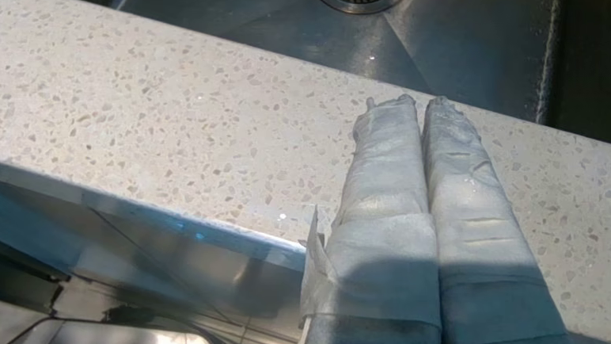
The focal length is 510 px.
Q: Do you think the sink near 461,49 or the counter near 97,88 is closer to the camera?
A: counter
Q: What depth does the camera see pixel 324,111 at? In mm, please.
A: 262
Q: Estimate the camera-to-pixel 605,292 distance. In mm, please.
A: 216
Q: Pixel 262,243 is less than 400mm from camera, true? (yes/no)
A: yes
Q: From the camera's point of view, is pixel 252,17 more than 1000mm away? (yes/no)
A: no
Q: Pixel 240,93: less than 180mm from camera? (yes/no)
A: no
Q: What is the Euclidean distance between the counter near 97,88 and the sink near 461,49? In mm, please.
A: 395
